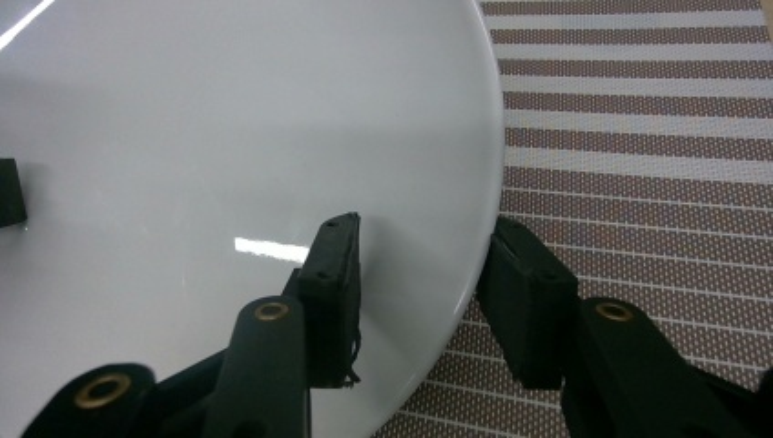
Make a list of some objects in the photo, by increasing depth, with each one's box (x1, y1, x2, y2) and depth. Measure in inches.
- white plate: [0, 0, 503, 438]; 5.5 in
- striped woven placemat: [376, 0, 773, 438]; 7.2 in

